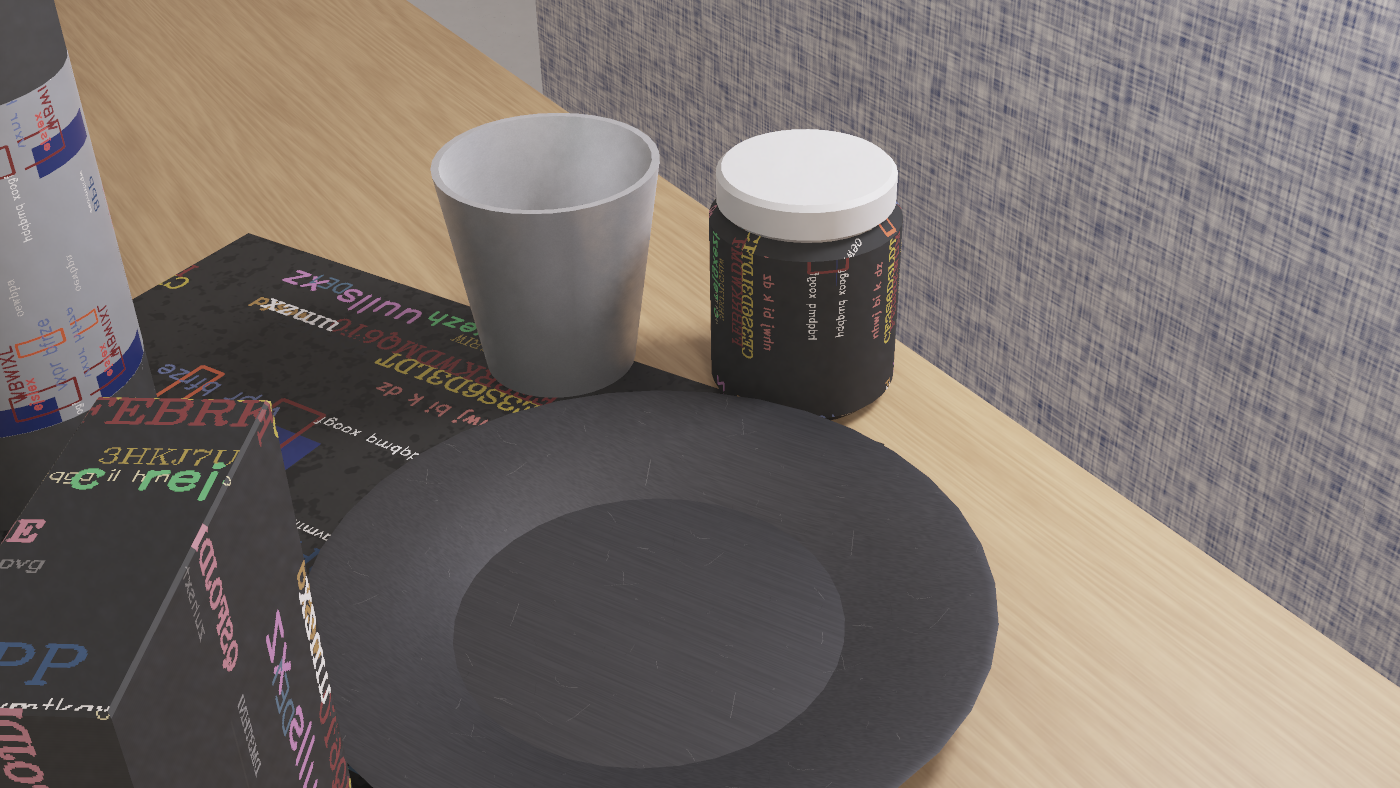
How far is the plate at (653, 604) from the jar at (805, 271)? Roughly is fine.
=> Approximately 13 cm.
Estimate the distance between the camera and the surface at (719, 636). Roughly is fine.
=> Approximately 50 cm.
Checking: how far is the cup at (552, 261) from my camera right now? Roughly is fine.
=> Approximately 57 cm.
